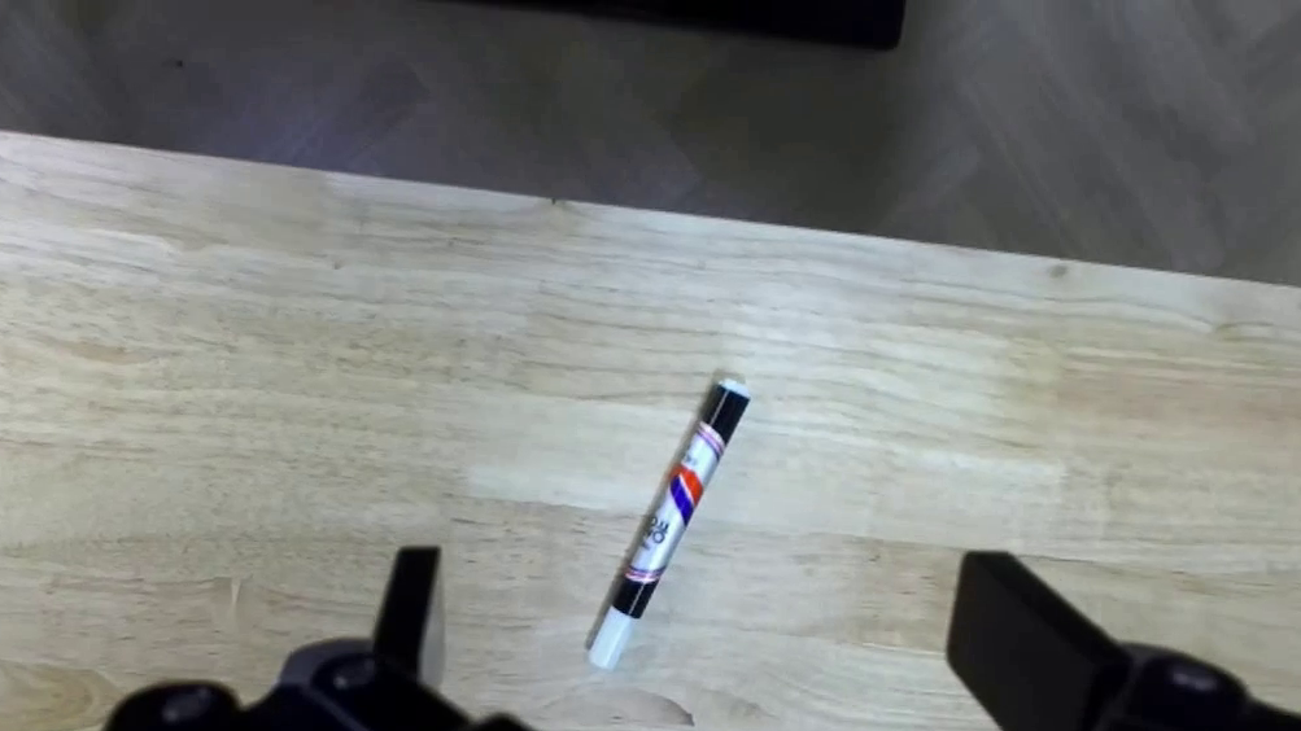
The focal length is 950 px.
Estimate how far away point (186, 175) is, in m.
0.41
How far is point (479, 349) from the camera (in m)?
0.43
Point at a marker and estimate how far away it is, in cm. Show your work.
Location: (672, 519)
Opposite edges: (595, 665), (737, 381)
Size in the image = sqrt((737 - 595)^2 + (665 - 381)^2) = 318 px
Real size ≈ 14.5 cm
Depth = focal length * real size / size in the image = 950 * 14.5 / 318 = 43.3 cm
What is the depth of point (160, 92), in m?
1.07
